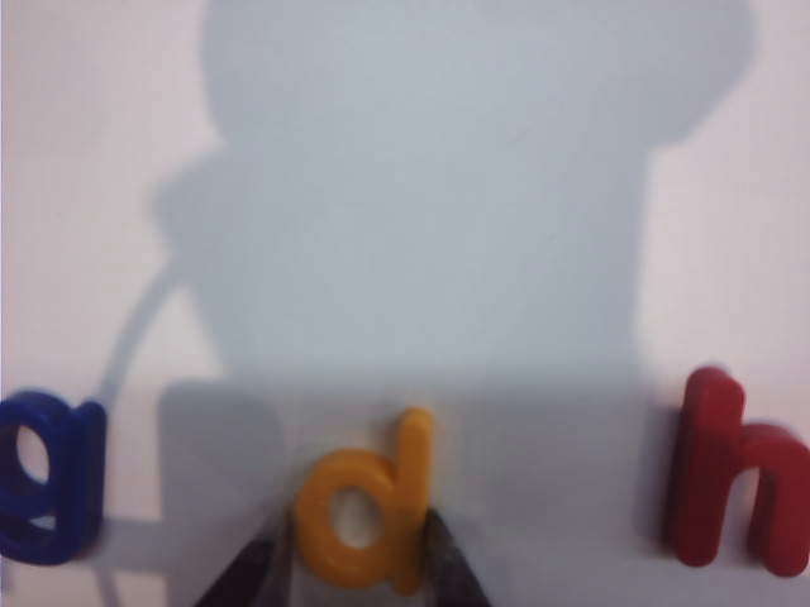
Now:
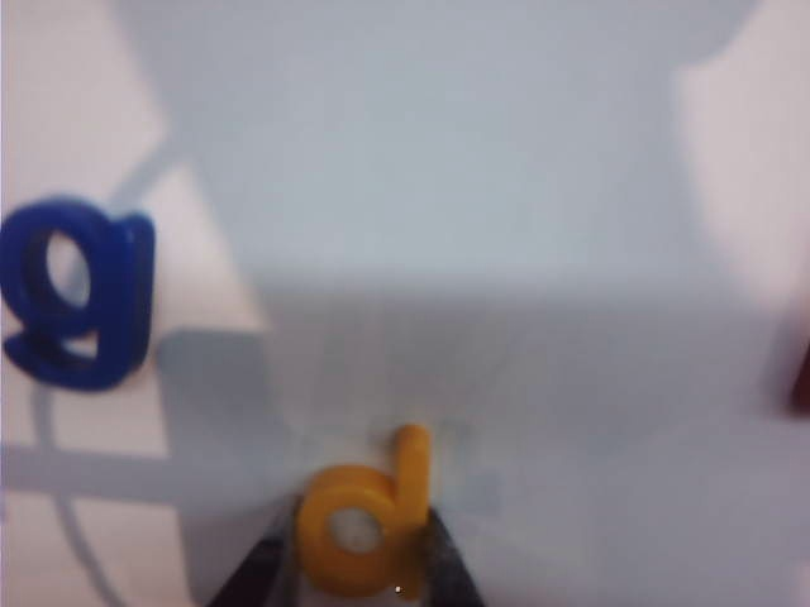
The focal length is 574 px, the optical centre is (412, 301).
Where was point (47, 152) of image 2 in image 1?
out of view
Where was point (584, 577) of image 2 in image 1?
out of view
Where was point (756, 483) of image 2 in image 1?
out of view
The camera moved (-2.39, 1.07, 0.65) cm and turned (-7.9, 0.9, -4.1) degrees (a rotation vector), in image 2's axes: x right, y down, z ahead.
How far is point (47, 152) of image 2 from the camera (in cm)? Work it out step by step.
Match in image 1: out of view, so can't triangulate
Depth ≈ 8.4 cm
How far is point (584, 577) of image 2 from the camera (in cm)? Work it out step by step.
Match in image 1: out of view, so can't triangulate
Depth ≈ 10.0 cm
